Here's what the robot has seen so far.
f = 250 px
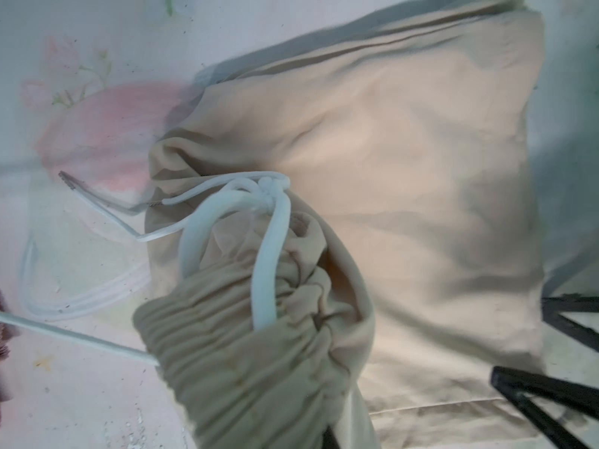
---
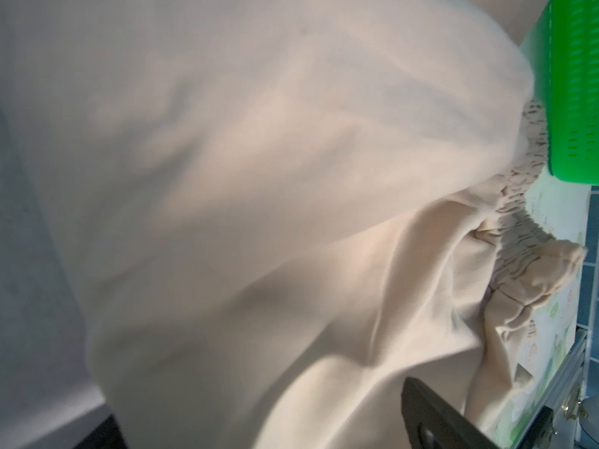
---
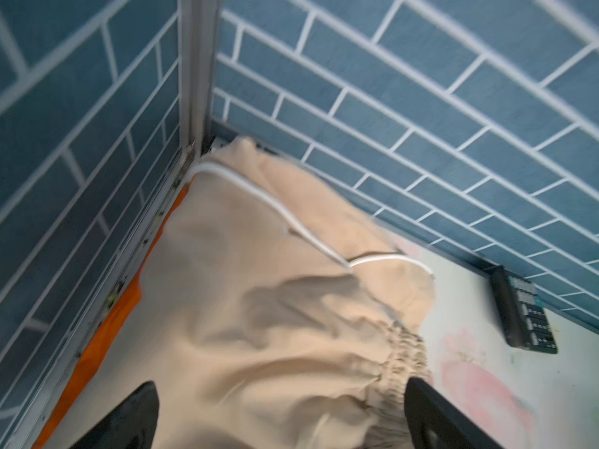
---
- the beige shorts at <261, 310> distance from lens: 19.3 cm
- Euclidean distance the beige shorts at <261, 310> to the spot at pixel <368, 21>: 23.5 cm
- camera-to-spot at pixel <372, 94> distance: 26.7 cm
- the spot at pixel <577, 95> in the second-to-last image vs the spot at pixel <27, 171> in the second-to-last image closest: the spot at pixel <27, 171> in the second-to-last image
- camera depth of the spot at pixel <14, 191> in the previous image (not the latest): 6.5 cm
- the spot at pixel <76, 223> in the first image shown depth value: 20.3 cm
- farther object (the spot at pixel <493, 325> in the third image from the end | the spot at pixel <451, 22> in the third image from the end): the spot at pixel <493, 325> in the third image from the end
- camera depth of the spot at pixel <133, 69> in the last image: 21.6 cm
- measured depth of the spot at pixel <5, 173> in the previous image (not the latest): 6.4 cm
